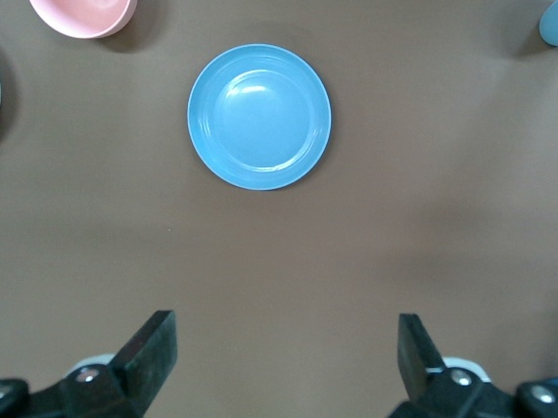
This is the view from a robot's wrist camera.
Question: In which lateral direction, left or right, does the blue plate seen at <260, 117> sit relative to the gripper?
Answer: left

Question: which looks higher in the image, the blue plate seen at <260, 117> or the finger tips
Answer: the blue plate seen at <260, 117>

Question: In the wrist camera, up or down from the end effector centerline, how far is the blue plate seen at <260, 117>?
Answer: up: 110 millimetres

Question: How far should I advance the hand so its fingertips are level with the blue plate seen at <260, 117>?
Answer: about 394 millimetres

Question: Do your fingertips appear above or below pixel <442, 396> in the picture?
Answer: above

